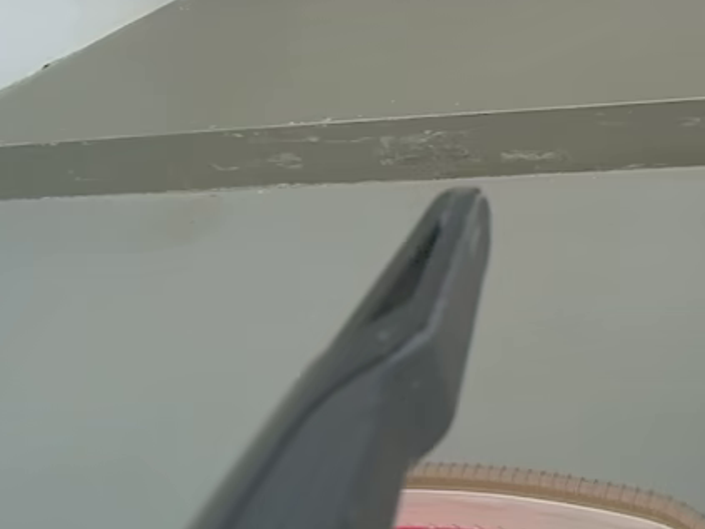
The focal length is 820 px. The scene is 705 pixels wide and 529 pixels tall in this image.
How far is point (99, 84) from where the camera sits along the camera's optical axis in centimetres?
92.3

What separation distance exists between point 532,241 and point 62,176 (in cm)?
51.1

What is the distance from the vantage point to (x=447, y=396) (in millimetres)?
92

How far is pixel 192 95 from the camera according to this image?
0.83 metres

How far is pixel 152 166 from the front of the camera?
854 millimetres

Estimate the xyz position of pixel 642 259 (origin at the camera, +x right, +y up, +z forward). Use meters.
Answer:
(0.206, -0.001, 0.570)

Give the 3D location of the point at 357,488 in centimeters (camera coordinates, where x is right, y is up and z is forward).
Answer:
(0.1, -2.0, 7.9)

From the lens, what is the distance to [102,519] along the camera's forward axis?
0.67m

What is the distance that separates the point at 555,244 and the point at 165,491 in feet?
1.05

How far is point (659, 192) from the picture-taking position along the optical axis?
59.6cm

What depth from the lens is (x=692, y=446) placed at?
0.48 metres

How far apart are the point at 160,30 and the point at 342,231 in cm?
36.3

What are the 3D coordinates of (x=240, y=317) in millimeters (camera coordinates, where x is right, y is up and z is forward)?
(-82, -41, 730)

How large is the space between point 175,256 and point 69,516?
226mm

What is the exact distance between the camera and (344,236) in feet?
2.39

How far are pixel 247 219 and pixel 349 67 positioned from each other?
0.540ft

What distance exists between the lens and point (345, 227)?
2.413ft

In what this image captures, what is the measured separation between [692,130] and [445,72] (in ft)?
0.73
